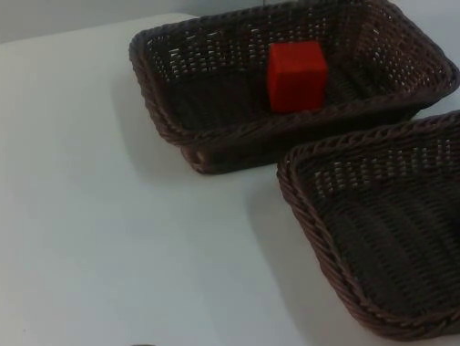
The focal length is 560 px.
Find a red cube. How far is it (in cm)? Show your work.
Pixel: (298, 76)
Endpoints: (267, 76), (326, 76)
Size in the image = 326 - 267 = 59 px
Actual size ≈ 5.8 cm
Distance from the camera = focal length * actual size / size in the image = 560 * 5.8 / 59 = 55.1 cm
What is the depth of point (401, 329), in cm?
37.0
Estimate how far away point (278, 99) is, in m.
0.564
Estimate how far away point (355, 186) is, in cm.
50.5
